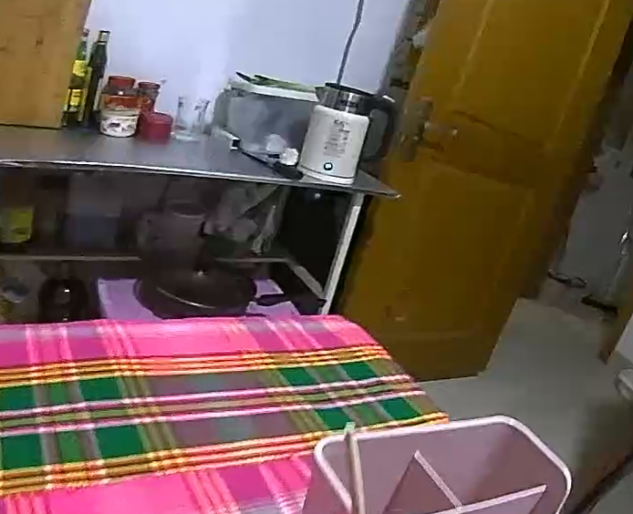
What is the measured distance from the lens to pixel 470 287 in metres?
1.962

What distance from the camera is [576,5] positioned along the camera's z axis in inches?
62.99

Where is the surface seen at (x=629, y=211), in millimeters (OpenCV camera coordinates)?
(2255, -438, 3662)

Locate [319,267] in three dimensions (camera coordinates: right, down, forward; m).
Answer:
(0.009, 0.030, 1.621)

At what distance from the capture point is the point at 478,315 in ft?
6.758

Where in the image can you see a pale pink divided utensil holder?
(521,474)

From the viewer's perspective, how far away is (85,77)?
1.372 metres

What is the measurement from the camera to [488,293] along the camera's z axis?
80.26 inches

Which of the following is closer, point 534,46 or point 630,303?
point 534,46

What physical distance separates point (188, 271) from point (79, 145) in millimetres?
455

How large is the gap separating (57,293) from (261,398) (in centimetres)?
121.0

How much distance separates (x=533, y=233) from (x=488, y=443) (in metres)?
1.837

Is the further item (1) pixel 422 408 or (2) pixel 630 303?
(2) pixel 630 303

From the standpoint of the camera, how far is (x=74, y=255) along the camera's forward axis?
1.441m

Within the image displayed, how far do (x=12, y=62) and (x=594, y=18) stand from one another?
1777 mm

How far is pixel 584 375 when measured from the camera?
256.7 centimetres

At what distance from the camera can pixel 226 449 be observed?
435 mm

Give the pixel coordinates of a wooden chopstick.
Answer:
(357,500)

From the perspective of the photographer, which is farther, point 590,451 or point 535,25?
point 590,451
